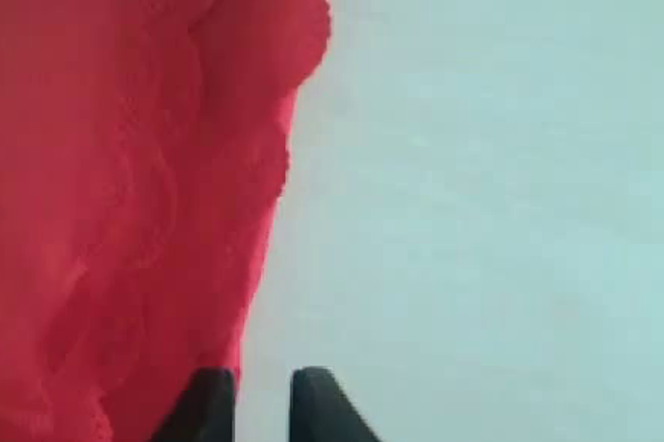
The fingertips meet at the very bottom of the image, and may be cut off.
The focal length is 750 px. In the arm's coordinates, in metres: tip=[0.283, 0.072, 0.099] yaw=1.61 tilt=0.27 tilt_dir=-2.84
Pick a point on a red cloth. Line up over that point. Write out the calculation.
Red cloth: at (2, 108)
Spot straight below the gripper: (282, 290)
Offset right in the image ≈ -0.088 m
Offset up in the image ≈ 0.054 m
Image right, in the arm's axes = (cos(yaw), sin(yaw)) = (cos(1.61), sin(1.61)) = (-0.039, 0.999)
Image up, in the arm's axes = (-sin(yaw), cos(yaw)) = (-0.999, -0.039)
Move = offset right × image right + offset up × image up = -0.088 × (-0.039, 0.999) + 0.054 × (-0.999, -0.039) = (-0.051, -0.090) m
Target = tip + move = (0.283, 0.072) + (-0.051, -0.090) = (0.232, -0.018) m
Distance to move = √((-0.051)² + (-0.090)²) = 0.103 m
Lined up to begin with (within 0.02 m)? 0.103 ≥ 0.02, so no
